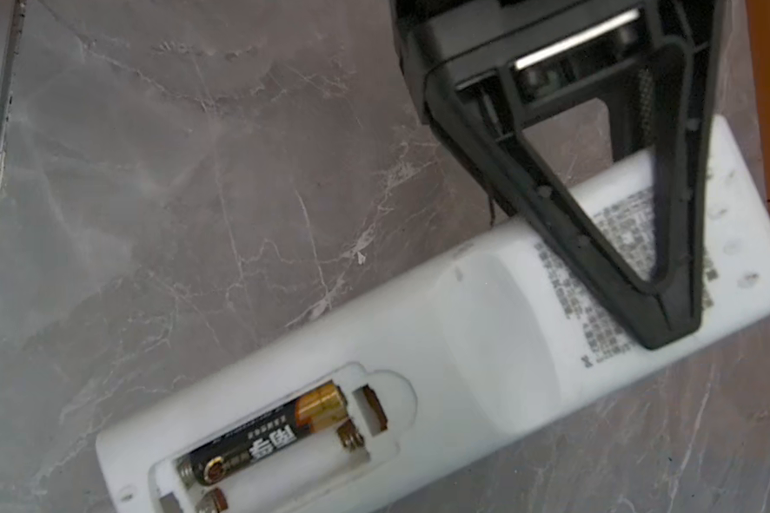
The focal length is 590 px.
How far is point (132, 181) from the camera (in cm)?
32.0
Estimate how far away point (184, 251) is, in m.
0.33
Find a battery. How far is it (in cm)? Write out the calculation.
Position in the image: (313, 410)
Endpoints: (181, 478), (344, 397)
Span in pixels = sqrt((344 - 181)^2 + (478 - 397)^2) = 182 px
Actual span ≈ 4.7 cm
Depth = focal length * actual span / span in pixels = 590 * 4.7 / 182 = 15.2 cm
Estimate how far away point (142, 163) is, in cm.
32.4
